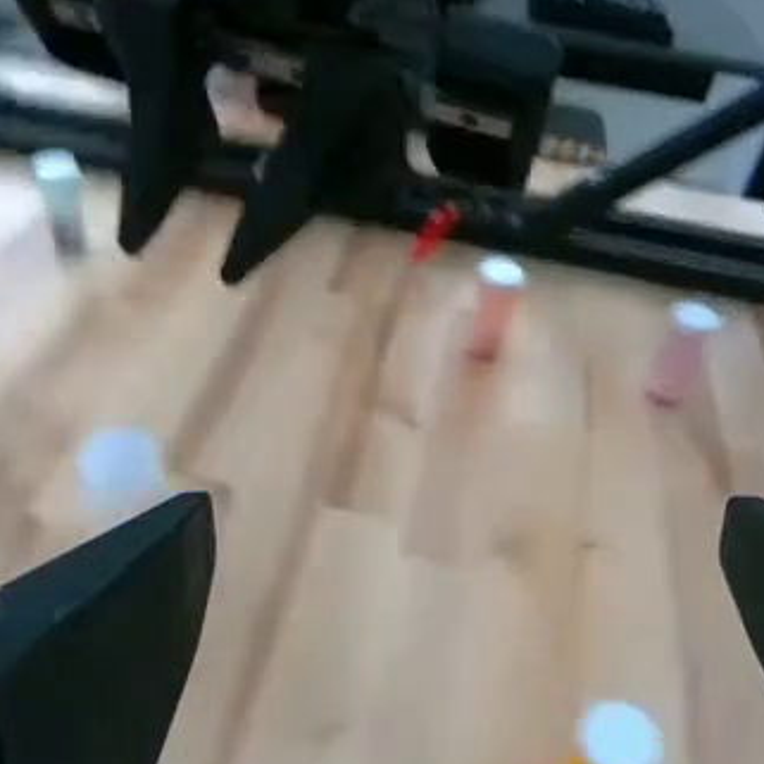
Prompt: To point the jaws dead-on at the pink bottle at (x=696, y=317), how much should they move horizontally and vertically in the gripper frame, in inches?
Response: right by 6.3 inches / down by 2.3 inches

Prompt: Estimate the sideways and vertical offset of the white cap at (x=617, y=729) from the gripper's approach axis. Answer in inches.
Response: right by 2.4 inches / down by 5.4 inches

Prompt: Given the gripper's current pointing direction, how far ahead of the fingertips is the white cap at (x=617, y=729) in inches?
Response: about 4.1 inches

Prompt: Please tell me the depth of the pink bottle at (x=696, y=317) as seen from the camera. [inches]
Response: about 17.9 inches

